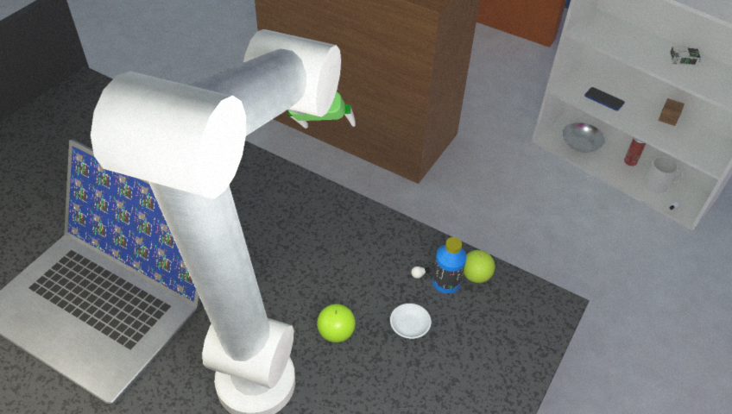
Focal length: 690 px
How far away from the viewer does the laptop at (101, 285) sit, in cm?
135cm
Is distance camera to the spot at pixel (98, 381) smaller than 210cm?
yep
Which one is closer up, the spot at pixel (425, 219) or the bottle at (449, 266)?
the bottle at (449, 266)
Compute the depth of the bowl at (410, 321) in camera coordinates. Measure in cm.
132cm
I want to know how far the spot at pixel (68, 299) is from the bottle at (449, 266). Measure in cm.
73cm
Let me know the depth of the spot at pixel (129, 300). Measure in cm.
133cm
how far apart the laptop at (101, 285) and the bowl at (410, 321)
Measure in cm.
61cm
